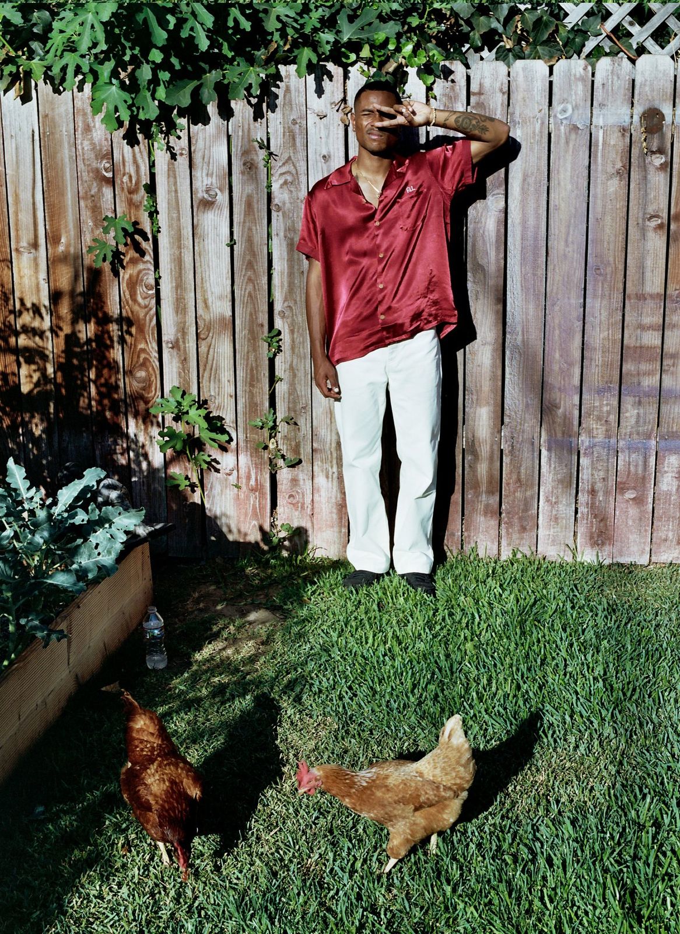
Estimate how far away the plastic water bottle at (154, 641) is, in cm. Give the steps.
Endpoints: (151, 605), (158, 670)
Physical size ≈ 28.2 cm
Size in pixels = √((158 − 151)² + (670 − 605)²) = 65 px
Focal length ≈ 920 px
Depth = focal length × physical size / size in pixels = 920 × 28.2 / 65 = 399.1 cm
